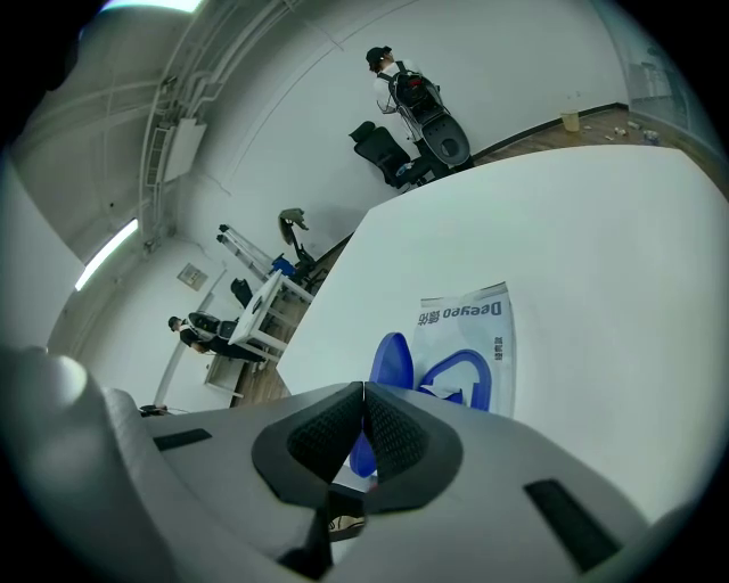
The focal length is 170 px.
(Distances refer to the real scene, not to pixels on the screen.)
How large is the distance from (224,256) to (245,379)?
2.474m

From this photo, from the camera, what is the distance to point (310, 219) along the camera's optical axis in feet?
7.930

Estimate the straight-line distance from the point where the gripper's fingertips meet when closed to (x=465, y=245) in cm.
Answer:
26.1

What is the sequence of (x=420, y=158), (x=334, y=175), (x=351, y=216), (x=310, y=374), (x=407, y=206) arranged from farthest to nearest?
(x=351, y=216) → (x=334, y=175) → (x=420, y=158) → (x=407, y=206) → (x=310, y=374)

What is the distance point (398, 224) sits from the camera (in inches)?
16.61

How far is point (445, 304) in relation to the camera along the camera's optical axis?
0.698 ft

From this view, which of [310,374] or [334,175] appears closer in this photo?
[310,374]

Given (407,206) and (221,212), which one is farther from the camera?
(221,212)

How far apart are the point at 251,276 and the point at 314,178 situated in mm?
2459

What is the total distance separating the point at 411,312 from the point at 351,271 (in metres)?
0.231

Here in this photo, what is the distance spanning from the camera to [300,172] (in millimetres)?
1899

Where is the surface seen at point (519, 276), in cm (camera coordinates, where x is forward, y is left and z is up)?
(16.9, -19.1, 2.4)

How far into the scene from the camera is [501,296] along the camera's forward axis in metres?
0.167

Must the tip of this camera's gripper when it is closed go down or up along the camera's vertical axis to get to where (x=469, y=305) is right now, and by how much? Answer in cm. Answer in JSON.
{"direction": "up", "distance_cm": 4.1}

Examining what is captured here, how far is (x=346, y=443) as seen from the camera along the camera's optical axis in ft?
0.259

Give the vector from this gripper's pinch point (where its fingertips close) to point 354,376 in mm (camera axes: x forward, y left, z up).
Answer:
(143, 9, -71)

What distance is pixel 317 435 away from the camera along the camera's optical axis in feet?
0.230

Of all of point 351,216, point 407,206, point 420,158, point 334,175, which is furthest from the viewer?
point 351,216

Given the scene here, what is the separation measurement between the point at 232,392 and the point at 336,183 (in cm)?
360.5

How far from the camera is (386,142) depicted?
5.092ft

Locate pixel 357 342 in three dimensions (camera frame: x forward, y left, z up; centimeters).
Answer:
(28.8, 1.4, -8.0)

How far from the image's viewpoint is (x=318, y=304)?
44.6 centimetres

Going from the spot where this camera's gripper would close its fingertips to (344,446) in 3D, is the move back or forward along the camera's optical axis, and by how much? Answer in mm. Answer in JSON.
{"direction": "back", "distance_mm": 29}

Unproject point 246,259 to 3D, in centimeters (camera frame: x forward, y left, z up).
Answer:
(268.4, 212.6, 66.2)

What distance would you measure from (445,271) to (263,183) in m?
2.812

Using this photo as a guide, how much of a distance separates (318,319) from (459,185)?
1.583 feet

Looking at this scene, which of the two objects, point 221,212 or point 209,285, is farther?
point 209,285
